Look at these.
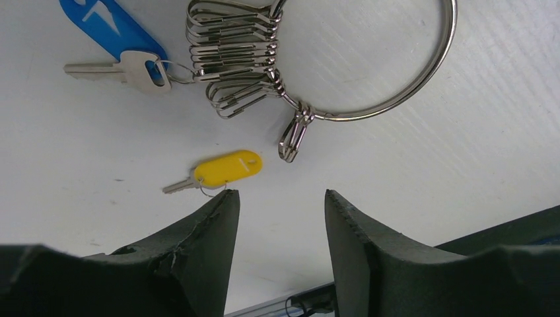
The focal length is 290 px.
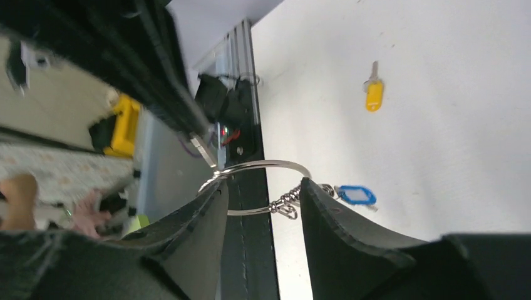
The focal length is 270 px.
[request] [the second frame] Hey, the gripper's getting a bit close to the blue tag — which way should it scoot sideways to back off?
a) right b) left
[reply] b
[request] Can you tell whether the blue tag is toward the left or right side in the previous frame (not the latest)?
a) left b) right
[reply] a
